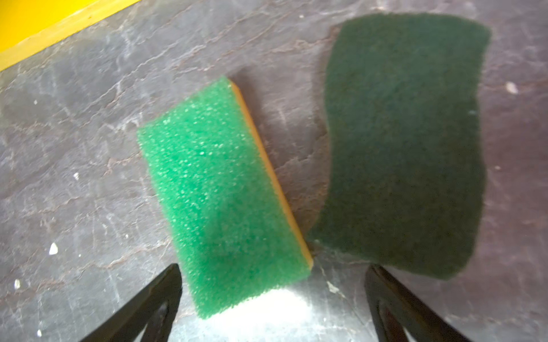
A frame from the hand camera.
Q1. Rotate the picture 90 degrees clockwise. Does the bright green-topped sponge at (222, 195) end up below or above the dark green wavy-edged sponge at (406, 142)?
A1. above

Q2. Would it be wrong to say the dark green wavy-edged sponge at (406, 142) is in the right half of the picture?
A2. no

